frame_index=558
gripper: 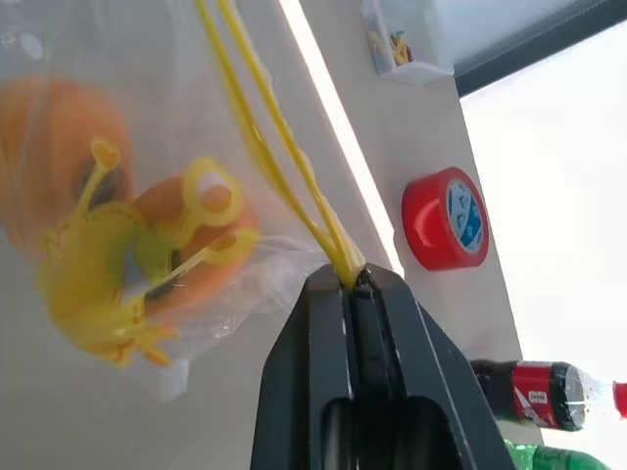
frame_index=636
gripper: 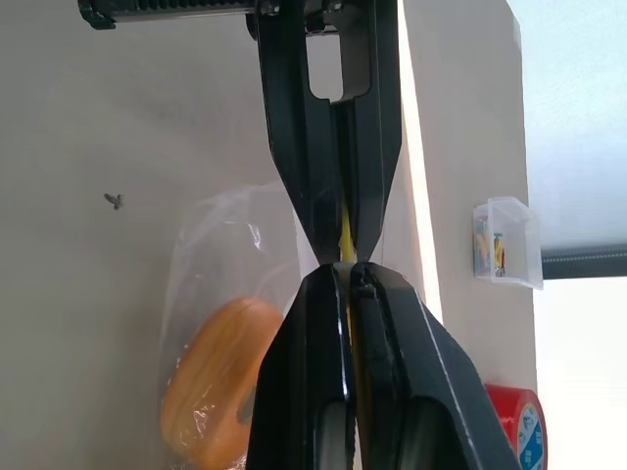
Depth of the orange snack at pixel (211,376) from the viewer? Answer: 18 cm
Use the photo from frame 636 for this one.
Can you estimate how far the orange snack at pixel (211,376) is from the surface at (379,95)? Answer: 14 cm
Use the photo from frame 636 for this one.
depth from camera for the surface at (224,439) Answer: 17 cm
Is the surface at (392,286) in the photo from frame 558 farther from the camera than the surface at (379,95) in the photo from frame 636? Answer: no
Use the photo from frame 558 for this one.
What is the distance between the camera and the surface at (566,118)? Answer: 71 cm
